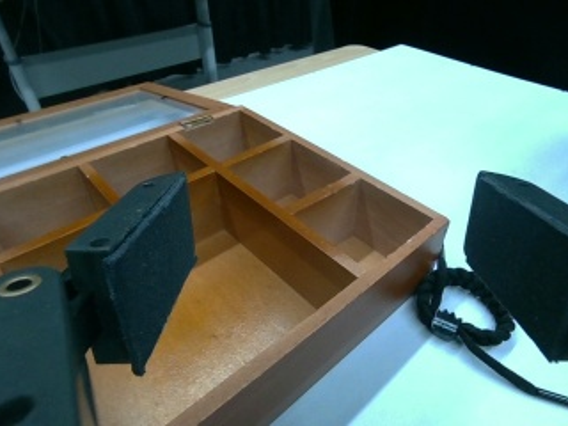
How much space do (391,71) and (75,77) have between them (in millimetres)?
1444

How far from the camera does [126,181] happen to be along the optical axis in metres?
0.279

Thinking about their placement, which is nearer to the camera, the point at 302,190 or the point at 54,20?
the point at 302,190

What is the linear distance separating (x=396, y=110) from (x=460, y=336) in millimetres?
296

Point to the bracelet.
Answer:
(460, 311)

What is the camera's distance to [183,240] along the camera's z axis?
0.326 feet

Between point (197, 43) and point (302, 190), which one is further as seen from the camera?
point (197, 43)

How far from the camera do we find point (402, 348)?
0.656ft

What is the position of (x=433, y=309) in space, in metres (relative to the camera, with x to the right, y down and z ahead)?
(0.084, 0.054, 0.210)

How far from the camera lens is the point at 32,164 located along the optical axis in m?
0.340

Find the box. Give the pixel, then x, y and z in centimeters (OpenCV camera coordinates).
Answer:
[327, 338], at (1.9, 5.4, 16.7)

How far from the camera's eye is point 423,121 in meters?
0.407

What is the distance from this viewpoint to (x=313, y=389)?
185mm

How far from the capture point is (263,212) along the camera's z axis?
22.0cm

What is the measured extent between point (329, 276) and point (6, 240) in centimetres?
20.1

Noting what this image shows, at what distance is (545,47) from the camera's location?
864mm

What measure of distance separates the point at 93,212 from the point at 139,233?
0.219 meters

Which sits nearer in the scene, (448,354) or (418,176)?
(448,354)

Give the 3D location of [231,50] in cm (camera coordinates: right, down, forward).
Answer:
(-32.0, -100.2, 239.3)
